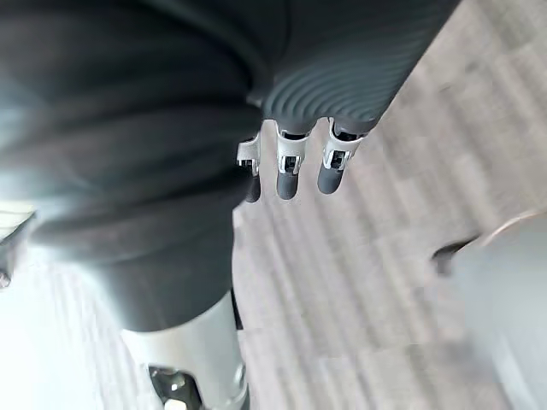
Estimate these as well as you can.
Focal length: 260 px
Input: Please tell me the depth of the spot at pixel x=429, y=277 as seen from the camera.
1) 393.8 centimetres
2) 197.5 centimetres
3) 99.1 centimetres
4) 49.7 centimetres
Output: 4)
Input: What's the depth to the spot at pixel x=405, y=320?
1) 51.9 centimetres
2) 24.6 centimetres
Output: 1)
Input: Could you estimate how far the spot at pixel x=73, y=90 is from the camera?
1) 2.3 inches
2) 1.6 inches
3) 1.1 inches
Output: 2)
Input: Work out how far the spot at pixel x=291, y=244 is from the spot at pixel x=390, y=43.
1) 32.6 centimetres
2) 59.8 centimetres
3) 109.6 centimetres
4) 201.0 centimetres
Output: 2)
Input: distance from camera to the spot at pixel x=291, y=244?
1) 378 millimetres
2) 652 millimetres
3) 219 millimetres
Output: 2)
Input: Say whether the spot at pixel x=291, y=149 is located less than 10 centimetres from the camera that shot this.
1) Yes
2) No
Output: 2)
